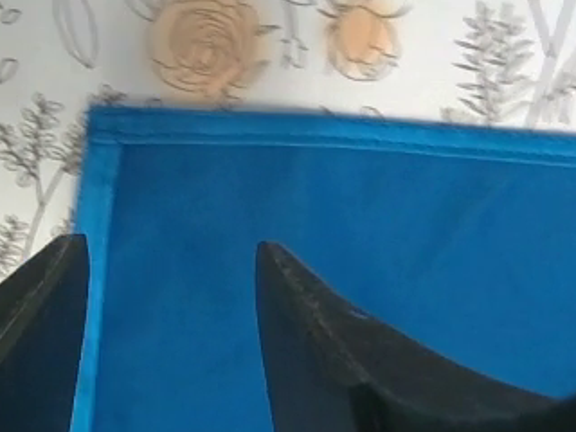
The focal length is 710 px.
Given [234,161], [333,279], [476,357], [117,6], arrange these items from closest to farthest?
1. [117,6]
2. [234,161]
3. [333,279]
4. [476,357]

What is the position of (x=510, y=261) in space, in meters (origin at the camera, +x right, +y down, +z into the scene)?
(0.062, 0.013, 0.214)

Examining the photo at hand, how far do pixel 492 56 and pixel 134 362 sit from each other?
12.8cm

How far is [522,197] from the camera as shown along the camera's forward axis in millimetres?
205

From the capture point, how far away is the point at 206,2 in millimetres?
164

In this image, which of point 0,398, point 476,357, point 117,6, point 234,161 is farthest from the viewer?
point 476,357

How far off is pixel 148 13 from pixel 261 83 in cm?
3.3

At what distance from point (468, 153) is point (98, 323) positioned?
111mm

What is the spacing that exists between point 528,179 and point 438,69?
0.140ft

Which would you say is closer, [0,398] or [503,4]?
[0,398]

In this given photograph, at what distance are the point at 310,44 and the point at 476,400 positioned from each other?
0.117 m

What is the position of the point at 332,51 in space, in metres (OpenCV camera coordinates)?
(0.011, -0.041, 0.176)

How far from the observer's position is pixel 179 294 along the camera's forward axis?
19.7 centimetres

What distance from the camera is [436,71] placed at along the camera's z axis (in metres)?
0.184

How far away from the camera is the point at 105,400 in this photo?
8.16 inches

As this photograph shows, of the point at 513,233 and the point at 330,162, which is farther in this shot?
the point at 513,233

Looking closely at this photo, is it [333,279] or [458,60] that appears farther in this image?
[333,279]

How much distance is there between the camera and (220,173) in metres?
0.184

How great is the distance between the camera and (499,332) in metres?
0.224

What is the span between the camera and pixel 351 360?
87 mm

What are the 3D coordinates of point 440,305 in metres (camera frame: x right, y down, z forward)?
(0.043, 0.025, 0.215)

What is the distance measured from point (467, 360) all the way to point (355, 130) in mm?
85

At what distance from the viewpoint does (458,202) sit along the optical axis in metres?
0.202
